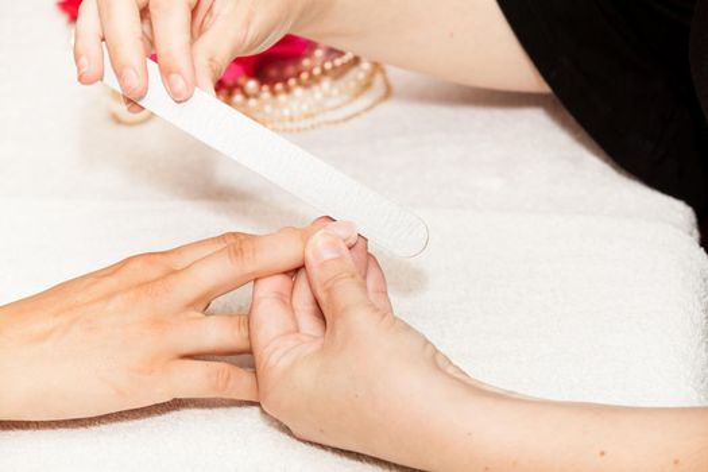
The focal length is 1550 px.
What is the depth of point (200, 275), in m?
0.690
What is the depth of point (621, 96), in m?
0.816
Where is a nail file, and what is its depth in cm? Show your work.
Position in the image: (286, 166)
Opposite edges: (105, 61), (424, 244)
Size in pixels = sqrt((424 - 105)^2 + (244 - 61)^2) = 368 px
True size: about 16.3 cm
Depth = focal length * true size / size in pixels = 1550 * 16.3 / 368 = 68.7 cm
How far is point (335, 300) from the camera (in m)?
0.659
